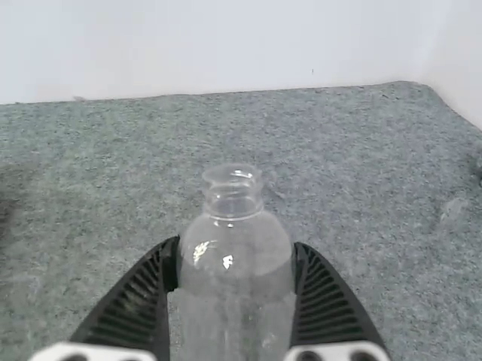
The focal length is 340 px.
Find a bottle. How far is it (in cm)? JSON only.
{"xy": [236, 259], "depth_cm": 11.8}
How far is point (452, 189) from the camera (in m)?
0.329
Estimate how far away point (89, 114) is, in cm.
39.3
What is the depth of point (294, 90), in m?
0.456
